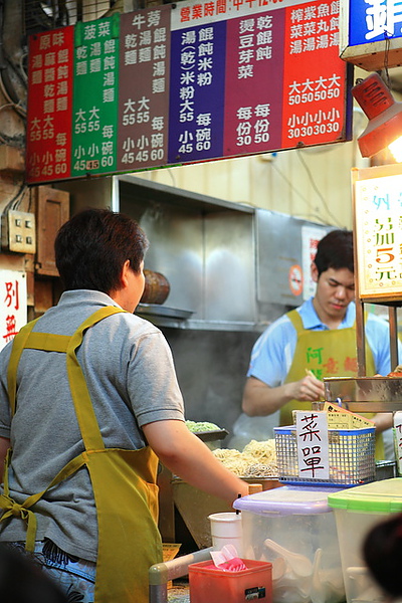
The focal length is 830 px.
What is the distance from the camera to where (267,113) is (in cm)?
370

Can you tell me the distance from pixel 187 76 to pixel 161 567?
240cm

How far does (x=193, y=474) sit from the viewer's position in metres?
2.43

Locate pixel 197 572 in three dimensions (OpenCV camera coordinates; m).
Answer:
(-0.01, 0.72, 2.21)

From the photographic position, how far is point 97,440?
2.43 m

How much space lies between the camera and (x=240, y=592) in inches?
84.0

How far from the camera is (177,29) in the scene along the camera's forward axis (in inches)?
155

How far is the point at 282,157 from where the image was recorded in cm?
750

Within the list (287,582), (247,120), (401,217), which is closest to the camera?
(287,582)

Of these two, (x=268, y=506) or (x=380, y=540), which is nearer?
(x=380, y=540)

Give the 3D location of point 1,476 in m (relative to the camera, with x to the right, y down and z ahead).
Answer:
(-0.69, 0.60, 2.85)

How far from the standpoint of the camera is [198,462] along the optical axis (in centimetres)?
242

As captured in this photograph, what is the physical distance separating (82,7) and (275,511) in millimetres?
3152

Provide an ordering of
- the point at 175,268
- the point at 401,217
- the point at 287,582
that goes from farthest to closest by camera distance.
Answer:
1. the point at 175,268
2. the point at 401,217
3. the point at 287,582

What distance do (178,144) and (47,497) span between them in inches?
78.0

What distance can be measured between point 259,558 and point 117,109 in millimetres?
2502

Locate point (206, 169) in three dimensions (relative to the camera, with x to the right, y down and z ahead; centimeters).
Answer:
(4, -104, 655)

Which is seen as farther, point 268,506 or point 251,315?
point 251,315

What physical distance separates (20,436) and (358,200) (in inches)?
60.1

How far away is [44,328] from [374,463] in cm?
112

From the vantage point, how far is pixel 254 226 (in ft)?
20.2

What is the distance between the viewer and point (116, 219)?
2689 millimetres

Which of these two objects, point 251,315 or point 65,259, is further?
point 251,315
